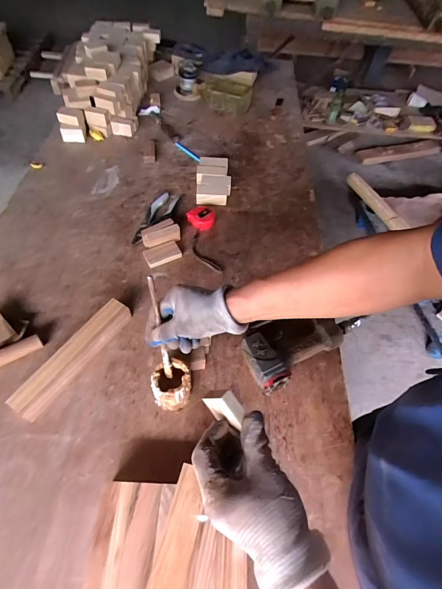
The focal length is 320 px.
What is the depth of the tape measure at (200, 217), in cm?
82.0
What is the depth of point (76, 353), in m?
0.57
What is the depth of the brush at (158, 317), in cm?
48.6
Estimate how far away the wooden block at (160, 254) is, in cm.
75.4
